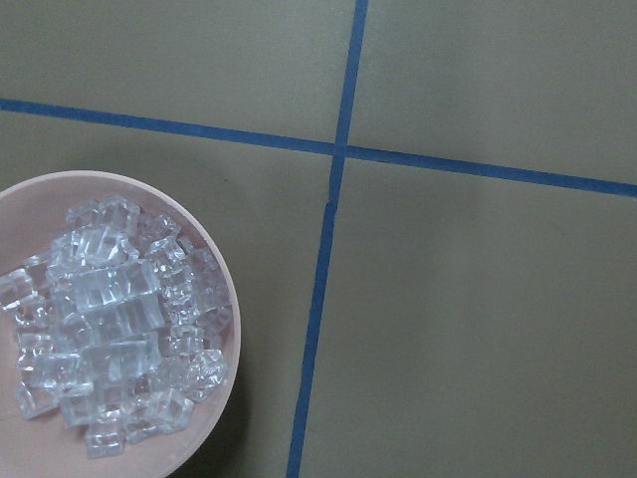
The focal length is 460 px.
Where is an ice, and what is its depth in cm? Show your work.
Position in the image: (103, 437)
Edge pixels: (84, 442), (124, 436)
Size in the image = sqrt((124 - 84)^2 + (442 - 436)^2) = 40 px
Physical size: about 2.8 cm
Depth = focal length * physical size / size in the image = 460 * 2.8 / 40 = 32.2 cm
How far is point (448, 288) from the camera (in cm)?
37.3
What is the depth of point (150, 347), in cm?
31.9
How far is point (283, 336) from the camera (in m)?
0.373
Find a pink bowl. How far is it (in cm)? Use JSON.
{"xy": [38, 448], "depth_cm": 31.8}
